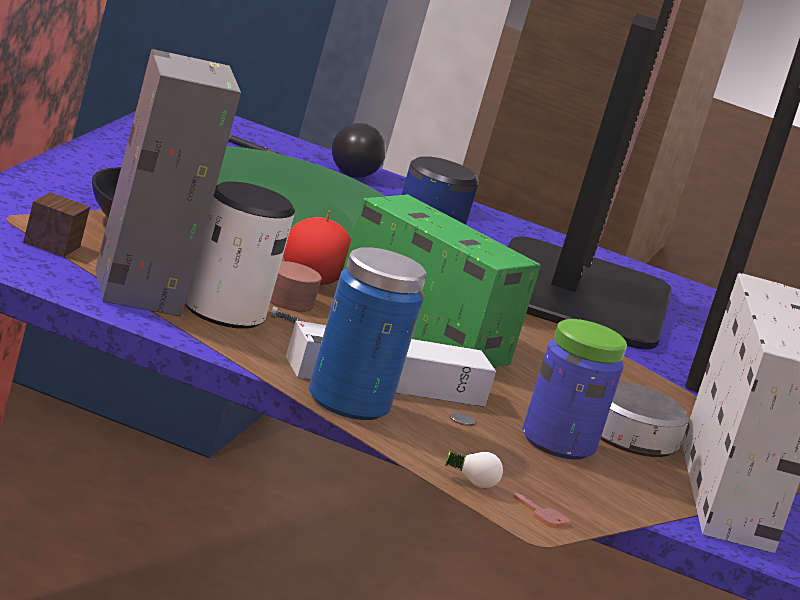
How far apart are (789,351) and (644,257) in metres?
3.201

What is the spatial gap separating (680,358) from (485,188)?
2574 mm

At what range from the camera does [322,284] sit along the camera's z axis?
263.5 cm

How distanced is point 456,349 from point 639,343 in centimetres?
30.4

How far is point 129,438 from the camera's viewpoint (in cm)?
406.2

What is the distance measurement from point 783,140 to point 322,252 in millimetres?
426

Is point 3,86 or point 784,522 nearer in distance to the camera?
point 784,522

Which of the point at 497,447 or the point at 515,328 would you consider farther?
the point at 515,328

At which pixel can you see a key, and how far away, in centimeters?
(544, 514), 226.6 centimeters

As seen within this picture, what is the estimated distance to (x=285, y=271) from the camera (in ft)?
8.414

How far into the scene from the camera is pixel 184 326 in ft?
8.038

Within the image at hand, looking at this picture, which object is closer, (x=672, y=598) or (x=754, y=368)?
(x=754, y=368)

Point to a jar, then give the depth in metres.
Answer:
(575, 389), 2.377 metres

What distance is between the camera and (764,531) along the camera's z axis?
2.325 metres

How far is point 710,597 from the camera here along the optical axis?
13.448 feet

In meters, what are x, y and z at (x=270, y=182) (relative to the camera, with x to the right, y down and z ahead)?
(-0.130, -0.118, 2.887)

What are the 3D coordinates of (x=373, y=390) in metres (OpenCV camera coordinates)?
(-0.022, 0.074, 2.345)

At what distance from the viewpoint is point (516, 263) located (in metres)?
2.535

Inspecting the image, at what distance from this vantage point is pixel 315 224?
103.25 inches
